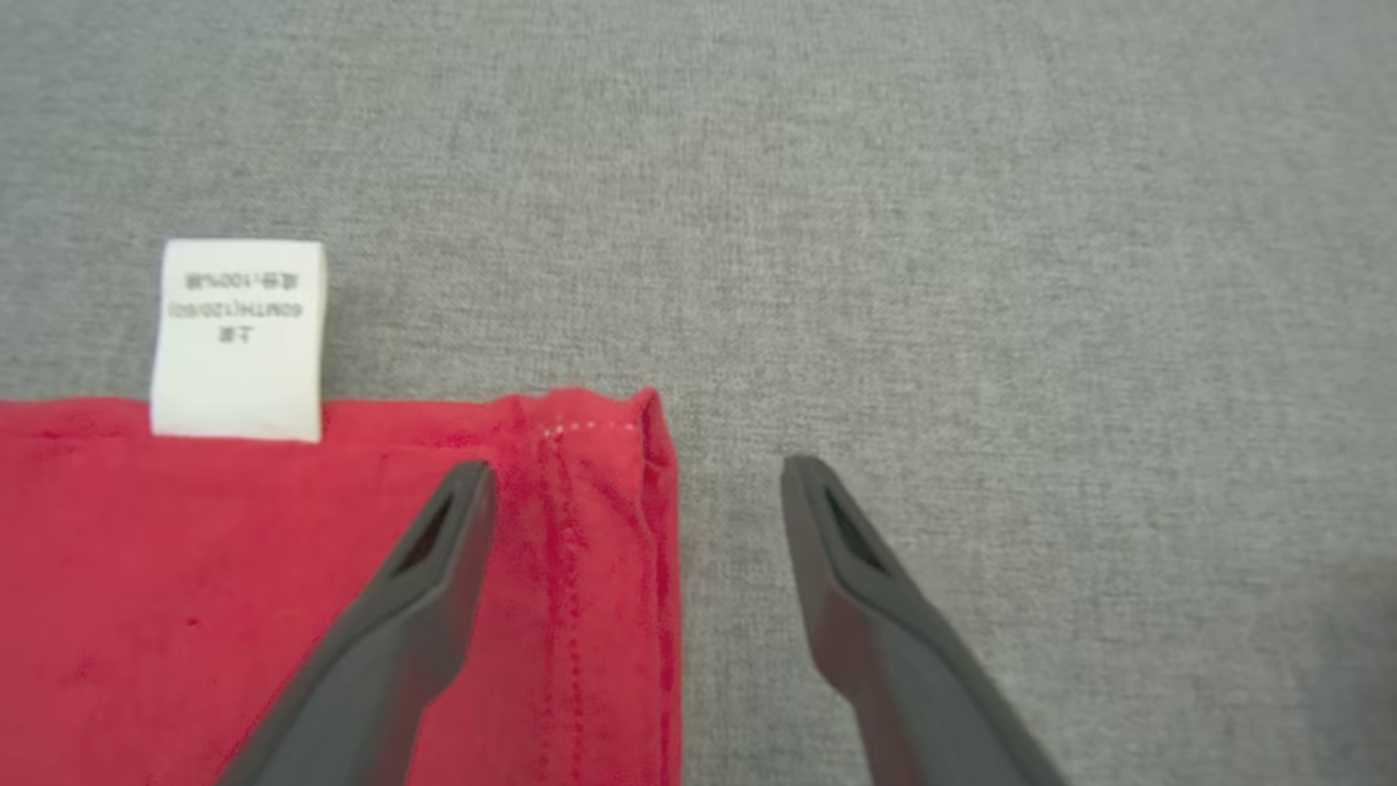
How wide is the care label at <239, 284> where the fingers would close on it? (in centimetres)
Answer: Just about 2.6 cm.
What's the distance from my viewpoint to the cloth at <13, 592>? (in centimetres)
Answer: Maybe 11.0 cm.
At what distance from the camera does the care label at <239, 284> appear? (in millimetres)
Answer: 113 mm.
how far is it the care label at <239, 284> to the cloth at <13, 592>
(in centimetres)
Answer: I'd say 6.0 cm.
